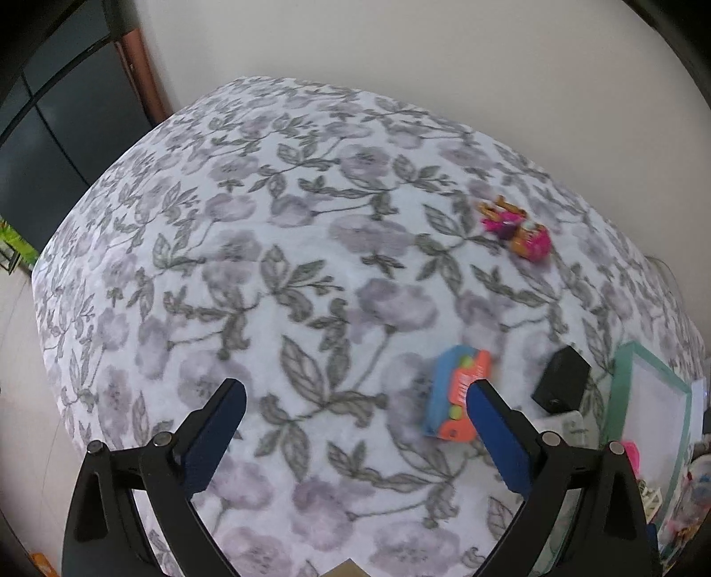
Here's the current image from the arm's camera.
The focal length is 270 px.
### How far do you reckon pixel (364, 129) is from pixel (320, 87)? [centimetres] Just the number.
20.2

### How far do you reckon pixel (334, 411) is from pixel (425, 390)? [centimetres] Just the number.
7.1

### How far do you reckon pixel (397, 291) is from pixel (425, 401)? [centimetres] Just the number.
9.3

